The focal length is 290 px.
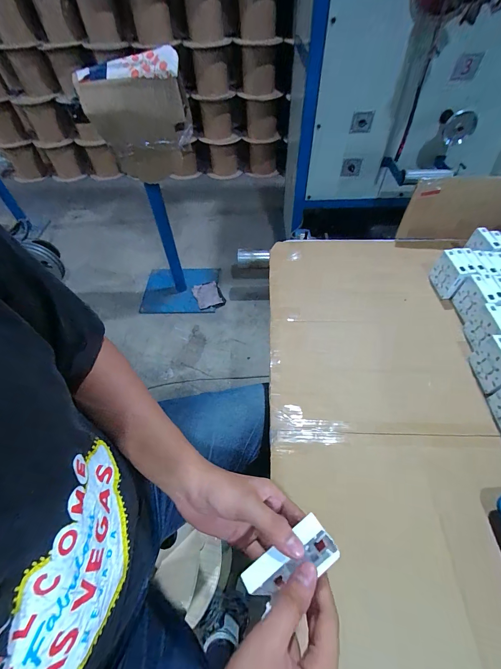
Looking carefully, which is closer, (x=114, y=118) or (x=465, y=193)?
(x=465, y=193)

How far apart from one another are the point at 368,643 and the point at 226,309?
142.6 cm

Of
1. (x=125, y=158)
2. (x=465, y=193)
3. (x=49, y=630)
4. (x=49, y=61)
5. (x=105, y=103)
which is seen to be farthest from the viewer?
(x=49, y=61)

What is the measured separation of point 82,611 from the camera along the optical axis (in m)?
0.246

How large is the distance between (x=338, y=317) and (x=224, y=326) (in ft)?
3.161

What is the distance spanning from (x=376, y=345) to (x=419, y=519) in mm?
344

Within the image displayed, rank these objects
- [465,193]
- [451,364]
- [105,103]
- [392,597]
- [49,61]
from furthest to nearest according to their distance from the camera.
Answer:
1. [49,61]
2. [105,103]
3. [465,193]
4. [451,364]
5. [392,597]

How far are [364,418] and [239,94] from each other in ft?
7.844

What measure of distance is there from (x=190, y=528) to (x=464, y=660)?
0.439 meters

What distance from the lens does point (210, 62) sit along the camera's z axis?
191.2 cm

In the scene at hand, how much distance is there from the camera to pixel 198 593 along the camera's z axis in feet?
2.309

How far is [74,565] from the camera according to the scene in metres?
0.239

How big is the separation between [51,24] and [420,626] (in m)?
3.006

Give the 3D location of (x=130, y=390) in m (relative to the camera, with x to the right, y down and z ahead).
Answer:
(-0.156, 0.073, 0.377)

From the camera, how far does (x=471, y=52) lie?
1.083 m

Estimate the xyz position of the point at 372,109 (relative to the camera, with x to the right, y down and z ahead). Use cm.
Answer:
(55.7, -102.4, 132.9)

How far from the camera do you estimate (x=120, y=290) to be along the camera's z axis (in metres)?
1.876

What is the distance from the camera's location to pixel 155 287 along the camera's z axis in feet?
6.014

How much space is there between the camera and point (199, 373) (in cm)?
144.5

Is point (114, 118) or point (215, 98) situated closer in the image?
point (114, 118)

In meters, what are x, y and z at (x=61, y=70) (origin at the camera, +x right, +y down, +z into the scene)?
(-1.234, -1.718, 1.898)

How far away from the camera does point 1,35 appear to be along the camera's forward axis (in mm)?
1796

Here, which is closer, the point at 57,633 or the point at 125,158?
the point at 57,633
